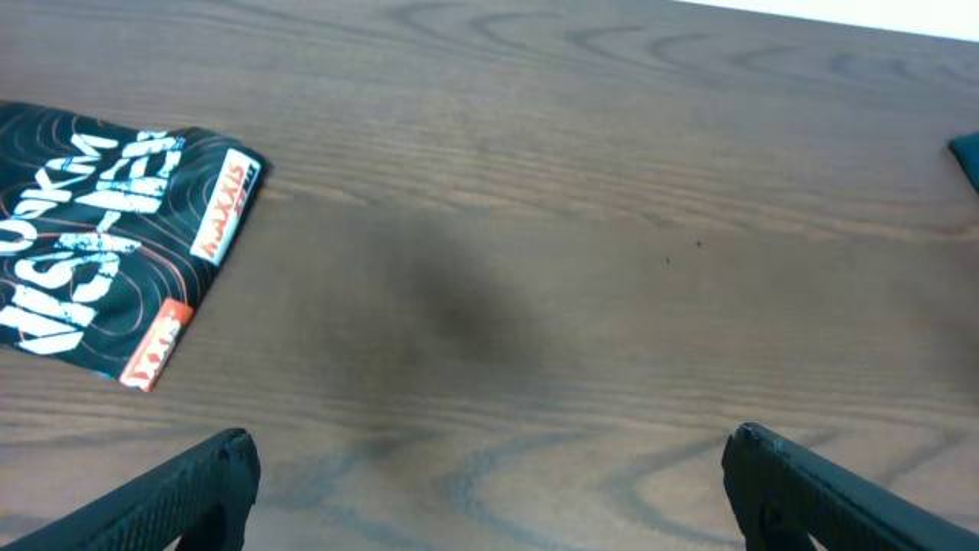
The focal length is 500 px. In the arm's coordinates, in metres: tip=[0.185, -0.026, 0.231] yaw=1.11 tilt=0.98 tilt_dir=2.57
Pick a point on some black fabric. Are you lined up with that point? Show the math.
Black fabric: pixel (127, 199)
Where the gripper would land if lowered vertically: (426, 523)
Gap right in the picture ~ -0.219 m
Gap up in the picture ~ 0.192 m
Picture right, in the arm's axes = (cos(yaw), sin(yaw)) = (cos(1.11), sin(1.11)) = (0.445, 0.896)
Picture up, in the arm's axes = (-sin(yaw), cos(yaw)) = (-0.896, 0.445)
Move = gap right * picture right + gap up * picture up = -0.219 * (0.445, 0.896) + 0.192 * (-0.896, 0.445) = (-0.269, -0.111) m
Target = tip + move = (0.185, -0.026) + (-0.269, -0.111) = (-0.084, -0.137) m
Length of the move = sqrt((-0.269)**2 + (-0.111)**2) = 0.291 m
Lined up (within 0.02 m)? 0.291 >= 0.02, so no
